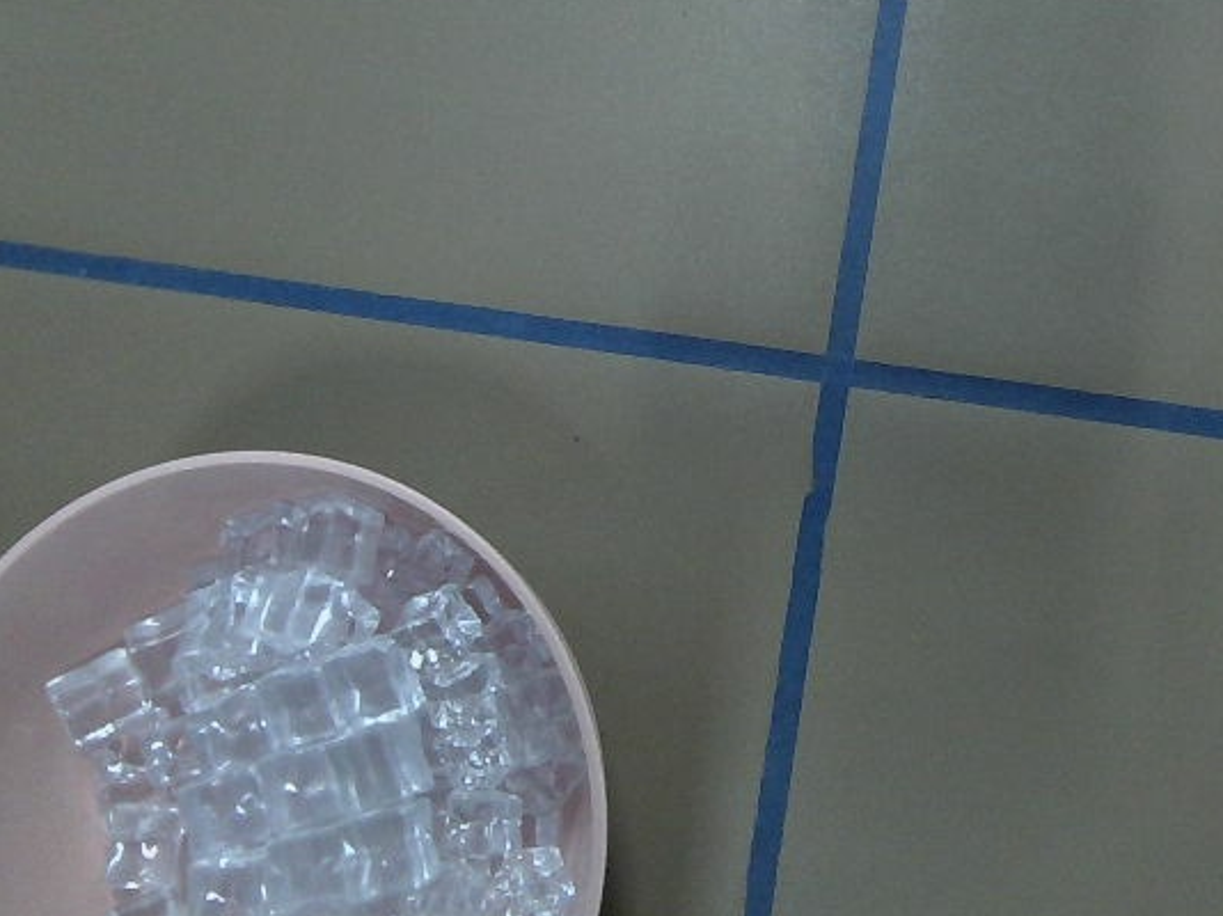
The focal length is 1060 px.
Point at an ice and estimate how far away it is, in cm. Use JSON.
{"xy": [99, 692], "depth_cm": 33.7}
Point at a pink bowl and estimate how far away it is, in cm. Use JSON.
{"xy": [120, 550], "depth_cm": 32.1}
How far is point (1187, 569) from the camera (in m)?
0.366
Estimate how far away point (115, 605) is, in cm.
33.9
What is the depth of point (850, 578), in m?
0.373
